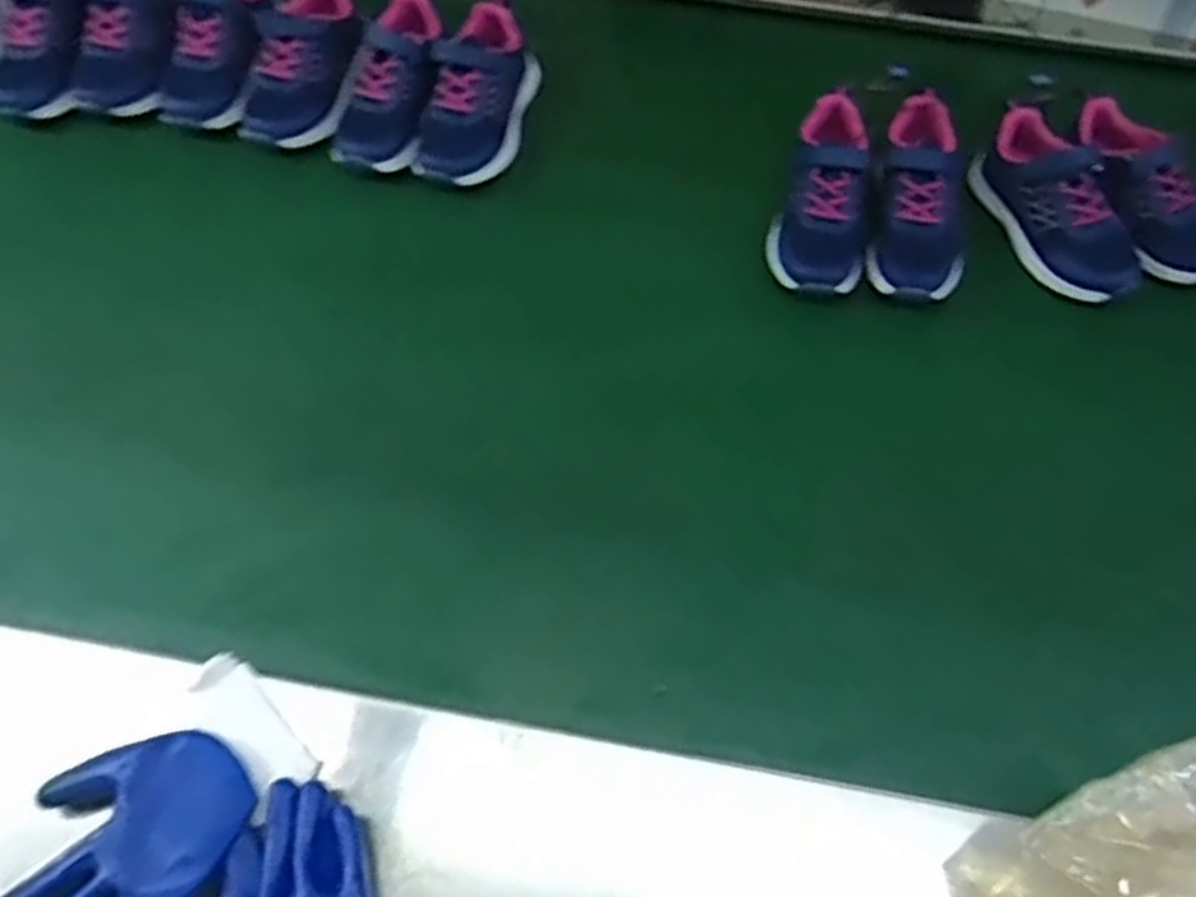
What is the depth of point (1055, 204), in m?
0.809
